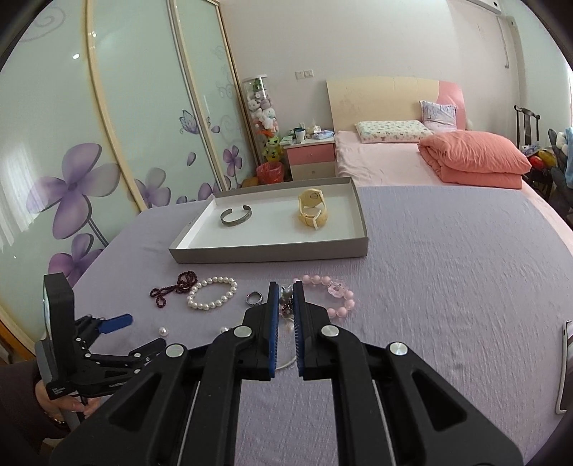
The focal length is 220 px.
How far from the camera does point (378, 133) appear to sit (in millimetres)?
1551

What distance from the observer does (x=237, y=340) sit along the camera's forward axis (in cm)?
6.7

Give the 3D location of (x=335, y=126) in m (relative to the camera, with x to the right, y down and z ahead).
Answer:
(0.489, -1.048, 1.962)

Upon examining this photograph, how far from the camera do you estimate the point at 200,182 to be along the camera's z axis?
1.435 metres

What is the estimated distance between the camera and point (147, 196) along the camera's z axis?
96.7 centimetres

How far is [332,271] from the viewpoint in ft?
0.954

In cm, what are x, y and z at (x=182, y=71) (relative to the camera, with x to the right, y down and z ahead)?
(-73.3, -113.6, 111.8)

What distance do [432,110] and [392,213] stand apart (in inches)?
79.56

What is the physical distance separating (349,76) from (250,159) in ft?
4.453

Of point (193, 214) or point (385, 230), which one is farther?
point (193, 214)

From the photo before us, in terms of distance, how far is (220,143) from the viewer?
1664 mm

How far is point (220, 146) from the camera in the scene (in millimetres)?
1661

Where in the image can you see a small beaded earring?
(285, 305)

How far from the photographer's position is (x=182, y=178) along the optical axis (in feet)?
4.131

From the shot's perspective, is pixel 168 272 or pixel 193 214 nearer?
pixel 168 272

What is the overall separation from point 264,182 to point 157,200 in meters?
1.152

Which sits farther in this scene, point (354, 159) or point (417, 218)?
point (354, 159)

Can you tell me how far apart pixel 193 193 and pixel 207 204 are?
99.4cm
